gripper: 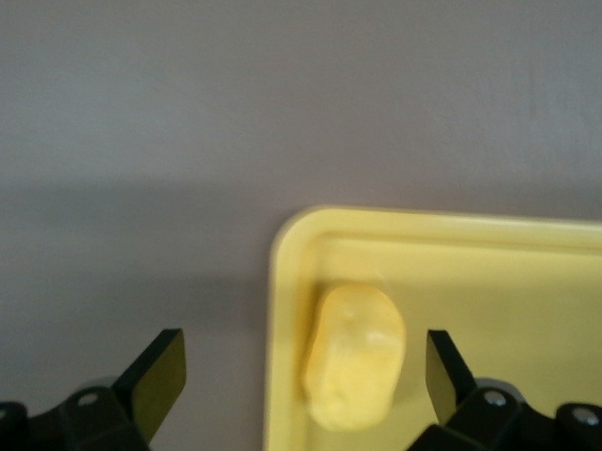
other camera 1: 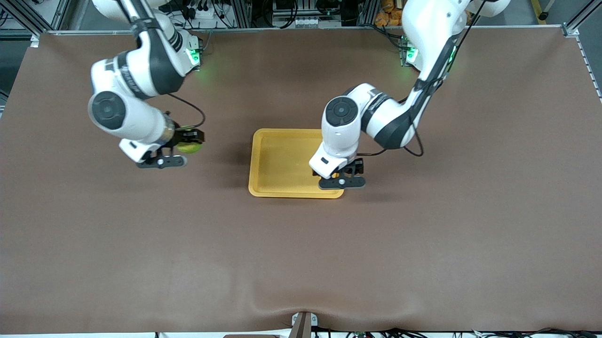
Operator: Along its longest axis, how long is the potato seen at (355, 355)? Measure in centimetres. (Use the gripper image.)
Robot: ~9.7 centimeters.
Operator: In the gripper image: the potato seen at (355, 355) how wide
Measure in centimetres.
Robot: ~6.1 centimeters.
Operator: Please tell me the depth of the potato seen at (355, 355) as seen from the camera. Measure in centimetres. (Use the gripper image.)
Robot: ~25.5 centimeters.
